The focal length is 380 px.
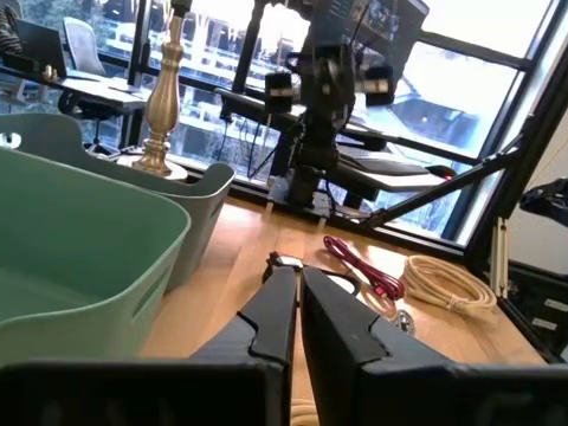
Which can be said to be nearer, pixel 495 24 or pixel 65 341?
pixel 65 341

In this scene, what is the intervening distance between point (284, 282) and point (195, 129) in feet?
11.06

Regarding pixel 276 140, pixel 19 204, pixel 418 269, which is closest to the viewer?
pixel 19 204

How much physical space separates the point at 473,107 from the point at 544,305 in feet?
11.04

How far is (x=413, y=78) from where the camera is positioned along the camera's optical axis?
12.029ft

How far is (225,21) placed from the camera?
302.3 centimetres

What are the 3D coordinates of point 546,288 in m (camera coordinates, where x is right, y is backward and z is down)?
(0.519, -0.789, 0.150)

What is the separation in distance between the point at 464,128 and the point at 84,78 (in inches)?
129.31

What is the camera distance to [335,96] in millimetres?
564

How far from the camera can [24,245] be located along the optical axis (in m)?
0.35

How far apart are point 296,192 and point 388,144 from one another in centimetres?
90.8

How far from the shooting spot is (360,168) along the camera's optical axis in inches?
42.24

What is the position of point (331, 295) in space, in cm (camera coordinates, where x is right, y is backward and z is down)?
(1.0, -8.4, 1.8)

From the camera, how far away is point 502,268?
28.10 inches

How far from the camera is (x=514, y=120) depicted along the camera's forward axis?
11.685ft

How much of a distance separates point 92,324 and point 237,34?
127.43 inches

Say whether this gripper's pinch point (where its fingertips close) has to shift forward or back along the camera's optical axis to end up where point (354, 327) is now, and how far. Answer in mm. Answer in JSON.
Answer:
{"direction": "back", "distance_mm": 40}

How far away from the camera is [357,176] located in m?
1.04

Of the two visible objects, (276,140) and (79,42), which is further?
(79,42)

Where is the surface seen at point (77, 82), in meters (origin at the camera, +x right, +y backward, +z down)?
(-1.145, -2.045, -0.725)

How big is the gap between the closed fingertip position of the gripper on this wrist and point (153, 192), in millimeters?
255

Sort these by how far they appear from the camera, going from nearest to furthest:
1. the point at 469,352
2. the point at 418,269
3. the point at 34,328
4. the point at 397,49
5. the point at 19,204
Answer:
the point at 34,328, the point at 19,204, the point at 469,352, the point at 418,269, the point at 397,49

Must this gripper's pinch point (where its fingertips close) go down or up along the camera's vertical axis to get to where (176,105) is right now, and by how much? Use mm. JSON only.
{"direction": "up", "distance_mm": 208}

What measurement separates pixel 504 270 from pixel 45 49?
7.816ft

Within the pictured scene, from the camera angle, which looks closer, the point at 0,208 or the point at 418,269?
the point at 0,208

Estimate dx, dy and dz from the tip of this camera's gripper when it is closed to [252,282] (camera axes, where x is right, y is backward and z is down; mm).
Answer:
(-44, -377, 68)

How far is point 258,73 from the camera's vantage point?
146.2 cm
